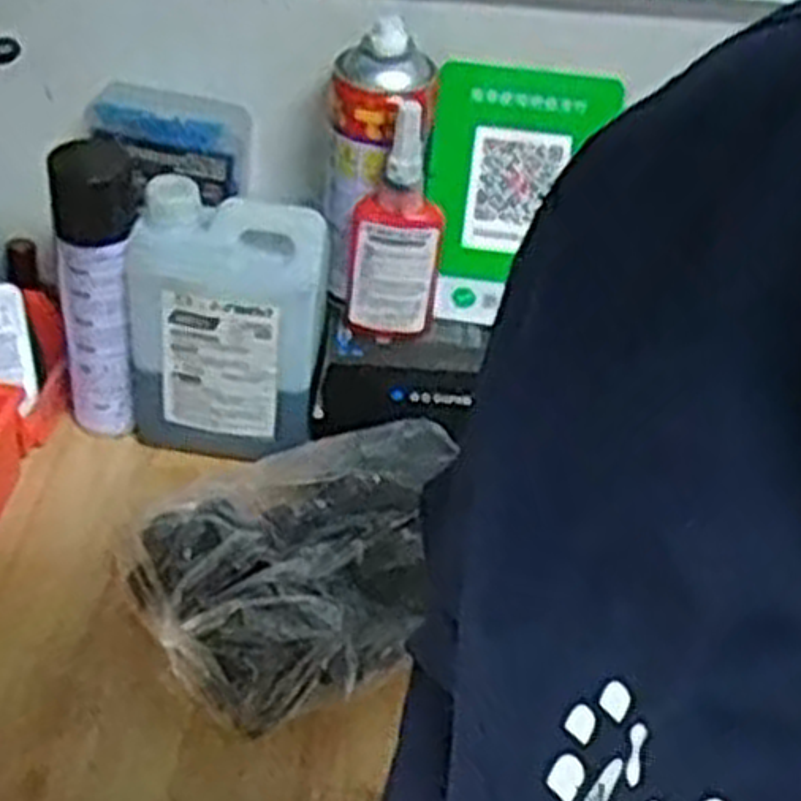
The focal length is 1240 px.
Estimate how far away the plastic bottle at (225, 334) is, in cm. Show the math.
Opposite edges: (186, 176), (186, 451)
True span ~ 18.0 cm
Span in pixels = 451 - 176 = 275 px
Depth = focal length * true span / span in pixels = 1240 * 18.0 / 275 = 81.2 cm
